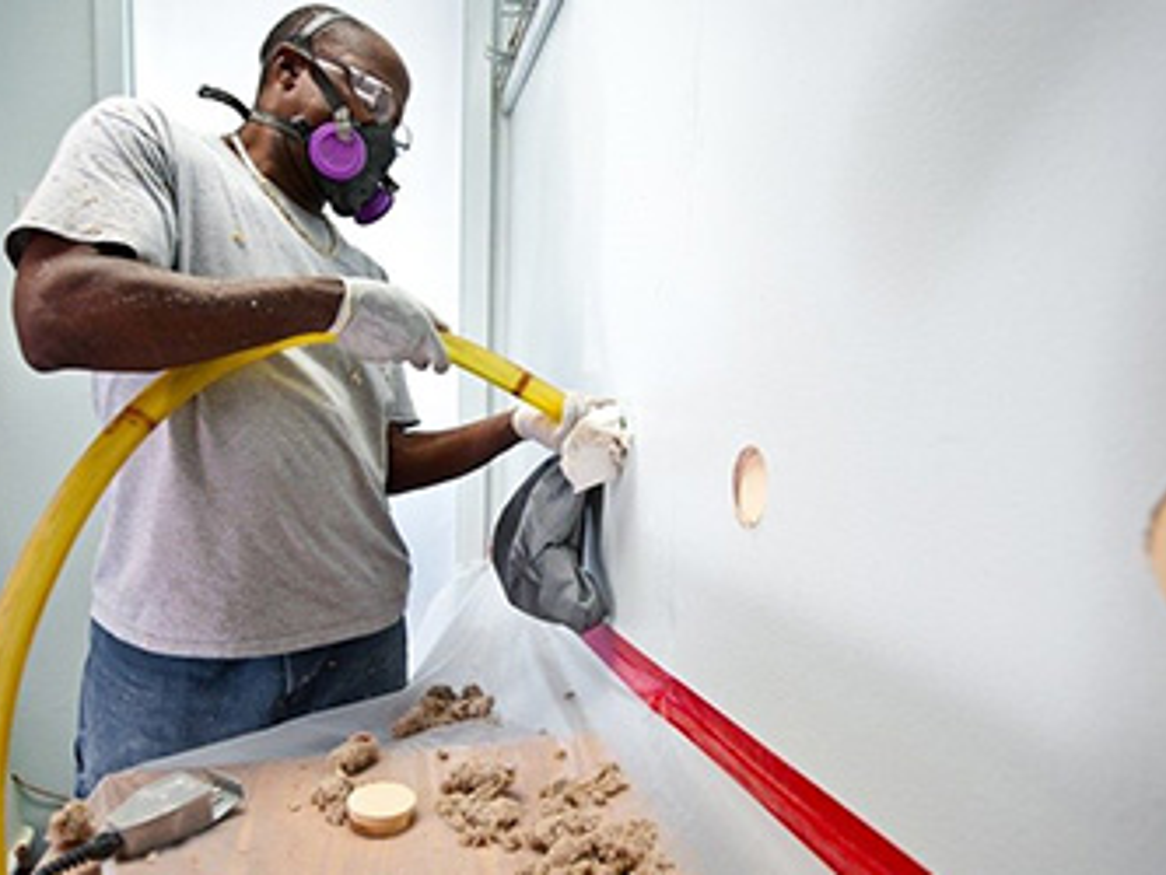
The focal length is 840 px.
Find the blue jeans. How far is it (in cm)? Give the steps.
Location: (215, 694)
Opposite edges: (78, 722), (404, 659)
Apparent size = sqrt((404 - 78)**2 + (722 - 659)**2) = 332 px
Physical size ~ 37.6 cm
Depth = focal length * physical size / apparent size = 840 * 37.6 / 332 = 95.1 cm
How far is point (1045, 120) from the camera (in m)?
0.428
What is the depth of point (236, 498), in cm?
92.1
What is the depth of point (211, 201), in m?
0.907
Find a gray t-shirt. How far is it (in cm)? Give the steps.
Location: (253, 435)
Opposite edges: (148, 106), (295, 645)
Apparent size = sqrt((295 - 148)**2 + (645 - 106)**2) = 559 px
Physical size ~ 61.8 cm
Depth = focal length * physical size / apparent size = 840 * 61.8 / 559 = 92.9 cm
